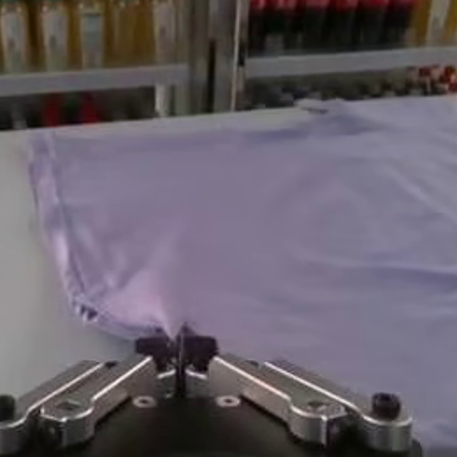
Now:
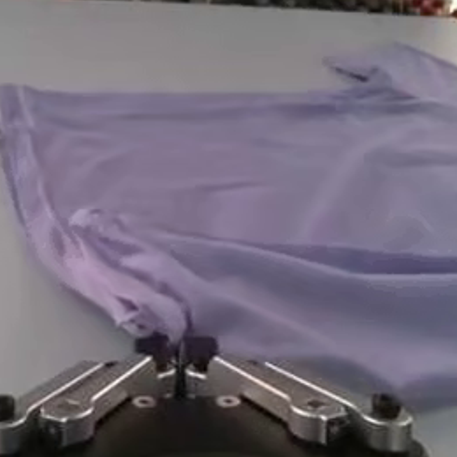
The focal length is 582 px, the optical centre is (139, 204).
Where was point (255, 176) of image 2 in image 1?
[307, 290]
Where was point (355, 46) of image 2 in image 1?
[391, 133]
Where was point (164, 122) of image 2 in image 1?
[200, 239]
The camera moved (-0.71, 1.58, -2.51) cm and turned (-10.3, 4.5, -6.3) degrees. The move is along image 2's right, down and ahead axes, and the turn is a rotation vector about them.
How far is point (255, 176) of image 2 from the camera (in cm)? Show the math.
In image 1: (307, 290)
Lens distortion: small
Corrected for the turn = (307, 290) rotated by (10.3, -4.5, 6.3) degrees = (252, 199)
Disparity in y = 199 - 176 = 23 px
Pixels from centre = 199 - 204 = -5 px
Depth = (focal length · move down - pixels from centre · move ahead) / disparity = (582 · 1.58 - (-5) · (-2.51)) / 23 = (919.56 - 12.55) / 23 = 907.01 / 23 = 39.4 cm
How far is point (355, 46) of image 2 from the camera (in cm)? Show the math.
In image 1: (391, 133)
Lens distortion: small
Corrected for the turn = (391, 133) rotated by (10.3, -4.5, 6.3) degrees = (358, 54)
Disparity in y = 54 - 46 = 8 px, too small to triangulate
Estimated depth ≈ 64.0 cm
